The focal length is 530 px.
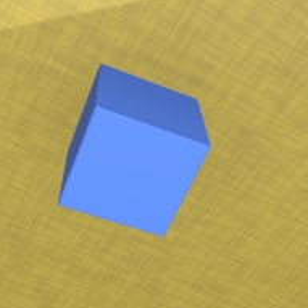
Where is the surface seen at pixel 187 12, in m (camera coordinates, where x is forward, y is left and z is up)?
(0.175, -0.011, 0.046)

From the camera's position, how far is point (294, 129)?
0.198 meters

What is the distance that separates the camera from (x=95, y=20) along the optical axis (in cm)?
17.4

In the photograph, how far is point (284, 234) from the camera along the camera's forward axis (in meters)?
0.222

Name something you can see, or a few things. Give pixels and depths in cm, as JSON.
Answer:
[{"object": "cube", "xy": [132, 152], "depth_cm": 15.7}]

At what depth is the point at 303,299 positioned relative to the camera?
9.51 inches

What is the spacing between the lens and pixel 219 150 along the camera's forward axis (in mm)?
201

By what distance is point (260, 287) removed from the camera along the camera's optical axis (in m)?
0.237

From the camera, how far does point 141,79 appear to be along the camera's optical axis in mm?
183

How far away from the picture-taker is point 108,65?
182 mm
